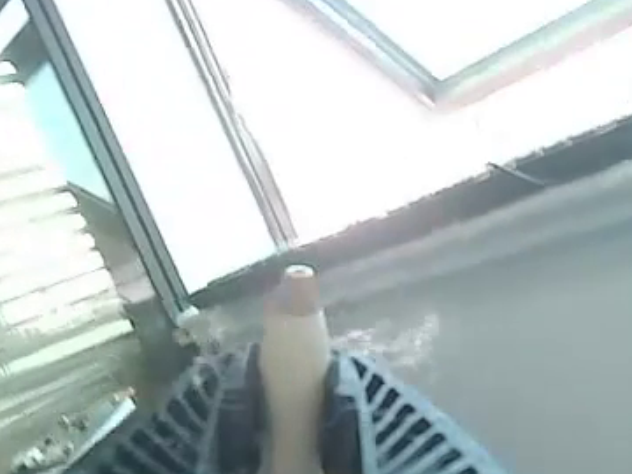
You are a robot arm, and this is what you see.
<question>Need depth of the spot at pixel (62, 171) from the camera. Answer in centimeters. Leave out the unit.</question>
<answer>93.5</answer>
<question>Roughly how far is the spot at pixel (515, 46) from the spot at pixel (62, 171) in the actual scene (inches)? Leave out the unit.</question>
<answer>25.2</answer>
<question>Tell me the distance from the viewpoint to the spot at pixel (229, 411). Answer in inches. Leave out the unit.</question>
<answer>4.5</answer>
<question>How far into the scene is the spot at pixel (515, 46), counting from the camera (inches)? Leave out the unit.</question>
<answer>44.0</answer>
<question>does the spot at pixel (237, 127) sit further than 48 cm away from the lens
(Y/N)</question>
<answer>Y</answer>
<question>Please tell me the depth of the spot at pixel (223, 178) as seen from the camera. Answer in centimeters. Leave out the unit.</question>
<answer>100.7</answer>
